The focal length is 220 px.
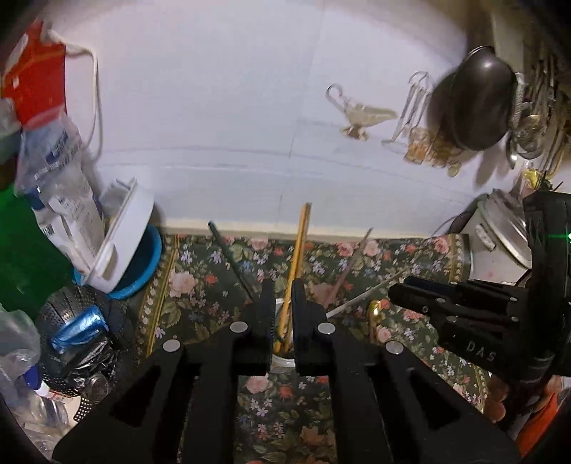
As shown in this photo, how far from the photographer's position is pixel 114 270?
21.6cm

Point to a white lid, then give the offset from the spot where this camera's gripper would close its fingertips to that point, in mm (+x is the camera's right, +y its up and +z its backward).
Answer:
(121, 243), offset (-207, 19, -89)

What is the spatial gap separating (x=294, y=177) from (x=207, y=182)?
15.2 cm

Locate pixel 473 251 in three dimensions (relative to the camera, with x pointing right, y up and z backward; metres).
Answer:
(0.476, -0.055, -0.406)

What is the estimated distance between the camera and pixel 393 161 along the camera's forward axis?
0.368m

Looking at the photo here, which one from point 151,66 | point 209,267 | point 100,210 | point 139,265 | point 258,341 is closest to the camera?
point 258,341

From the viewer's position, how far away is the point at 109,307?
0.234 m

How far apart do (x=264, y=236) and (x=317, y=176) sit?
16.2 centimetres

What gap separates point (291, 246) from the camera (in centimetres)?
45.9

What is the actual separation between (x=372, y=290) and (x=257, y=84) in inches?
16.47

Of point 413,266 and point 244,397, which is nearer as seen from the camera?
point 244,397

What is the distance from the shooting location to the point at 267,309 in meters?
0.086

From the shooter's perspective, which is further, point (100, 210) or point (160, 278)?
point (160, 278)

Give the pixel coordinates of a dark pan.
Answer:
(475, 107)

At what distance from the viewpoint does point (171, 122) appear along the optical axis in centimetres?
27.3

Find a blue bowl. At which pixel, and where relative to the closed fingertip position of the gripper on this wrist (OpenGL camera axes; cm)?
(146, 264), offset (-23.7, -2.4, -18.6)

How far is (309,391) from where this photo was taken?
26.2cm

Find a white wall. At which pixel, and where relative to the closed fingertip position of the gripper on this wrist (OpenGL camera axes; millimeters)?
(232,107), offset (-77, 212, -145)

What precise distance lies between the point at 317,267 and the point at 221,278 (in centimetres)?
19.1

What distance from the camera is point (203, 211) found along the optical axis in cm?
40.2

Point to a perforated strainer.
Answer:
[79,343]

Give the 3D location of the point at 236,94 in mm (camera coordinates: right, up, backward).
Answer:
(-71, 192, -263)
